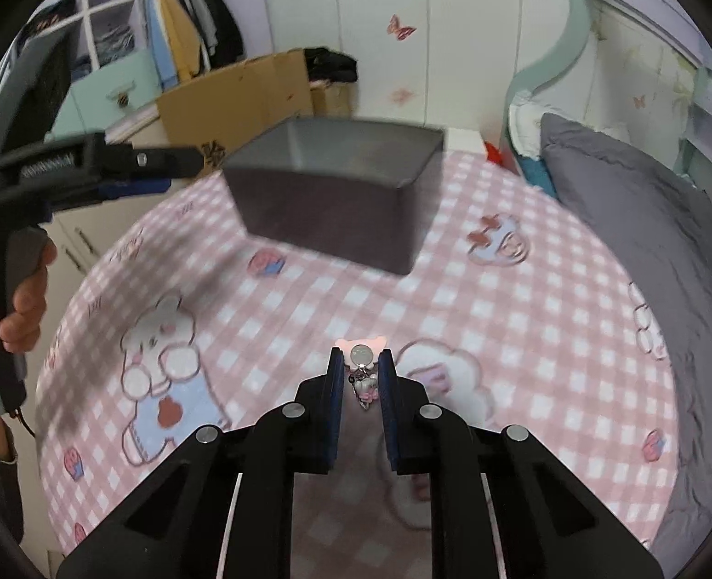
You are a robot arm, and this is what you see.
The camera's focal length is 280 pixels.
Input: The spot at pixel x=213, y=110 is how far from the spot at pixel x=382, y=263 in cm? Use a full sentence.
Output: From the spot at pixel x=382, y=263 to the spot at pixel x=213, y=110 it is 80.2 centimeters.
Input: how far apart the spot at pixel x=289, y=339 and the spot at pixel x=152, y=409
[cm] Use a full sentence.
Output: The actual distance between the spot at pixel x=289, y=339 and the spot at pixel x=152, y=409 is close to 10.1 centimeters.
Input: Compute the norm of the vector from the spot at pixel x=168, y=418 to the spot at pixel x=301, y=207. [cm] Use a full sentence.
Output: In the real scene, the spot at pixel x=168, y=418 and the spot at pixel x=301, y=207 are separated by 15.2 centimeters, point to point.
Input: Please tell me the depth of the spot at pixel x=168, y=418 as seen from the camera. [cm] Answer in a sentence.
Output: The distance between the camera and the spot at pixel x=168, y=418 comes out to 12.6 centimeters.
